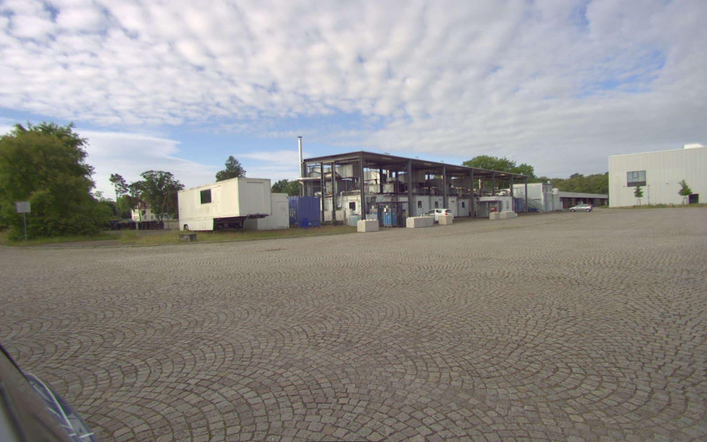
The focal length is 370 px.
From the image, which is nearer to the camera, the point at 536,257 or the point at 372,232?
the point at 536,257

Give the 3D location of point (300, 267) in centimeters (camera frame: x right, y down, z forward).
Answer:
(-130, 126, 1000)

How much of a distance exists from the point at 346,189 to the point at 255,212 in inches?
611

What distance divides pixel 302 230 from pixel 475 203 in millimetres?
38470

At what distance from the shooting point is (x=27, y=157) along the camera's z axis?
89.6 feet

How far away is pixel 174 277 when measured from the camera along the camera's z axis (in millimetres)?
9214

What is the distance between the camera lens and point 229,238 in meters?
23.2

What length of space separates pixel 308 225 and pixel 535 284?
2572 cm

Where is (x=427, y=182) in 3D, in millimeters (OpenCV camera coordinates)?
(10679, -4830, 49270)

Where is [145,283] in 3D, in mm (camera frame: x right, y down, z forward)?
(-4751, 1442, 8612)

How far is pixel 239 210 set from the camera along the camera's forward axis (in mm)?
23554

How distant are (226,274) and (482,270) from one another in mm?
6244

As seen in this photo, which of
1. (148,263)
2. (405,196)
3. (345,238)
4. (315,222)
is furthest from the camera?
(405,196)

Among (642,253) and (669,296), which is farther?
(642,253)

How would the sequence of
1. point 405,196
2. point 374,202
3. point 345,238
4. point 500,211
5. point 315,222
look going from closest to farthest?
point 345,238, point 315,222, point 374,202, point 405,196, point 500,211

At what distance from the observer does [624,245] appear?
11.2 metres

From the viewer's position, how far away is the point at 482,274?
26.7ft

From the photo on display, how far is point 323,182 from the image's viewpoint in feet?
123

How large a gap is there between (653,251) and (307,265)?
9.20m

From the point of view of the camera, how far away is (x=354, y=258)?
11.3 meters

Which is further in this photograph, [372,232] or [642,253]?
[372,232]

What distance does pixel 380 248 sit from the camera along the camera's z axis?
522 inches

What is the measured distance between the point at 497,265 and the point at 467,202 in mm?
47944
